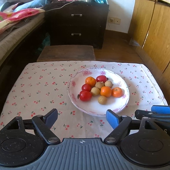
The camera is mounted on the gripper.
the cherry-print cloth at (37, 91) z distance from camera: 11.5 in
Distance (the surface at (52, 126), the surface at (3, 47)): 13.7 in
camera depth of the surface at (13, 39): 12.3 in
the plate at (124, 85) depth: 11.6 in
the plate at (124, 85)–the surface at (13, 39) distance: 19.3 in
